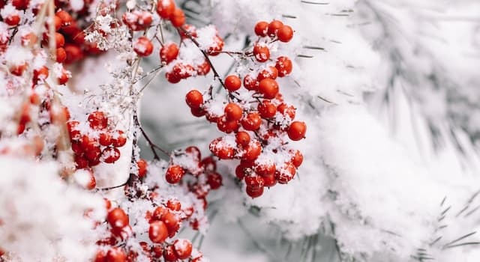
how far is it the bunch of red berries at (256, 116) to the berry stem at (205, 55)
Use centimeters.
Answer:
~3.6 cm
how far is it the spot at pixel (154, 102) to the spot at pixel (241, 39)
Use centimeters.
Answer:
~7.1 cm
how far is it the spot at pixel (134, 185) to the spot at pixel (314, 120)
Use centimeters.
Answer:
~11.4 cm
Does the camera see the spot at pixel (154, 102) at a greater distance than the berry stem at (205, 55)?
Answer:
yes
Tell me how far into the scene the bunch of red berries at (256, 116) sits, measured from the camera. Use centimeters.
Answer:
~34.1 cm
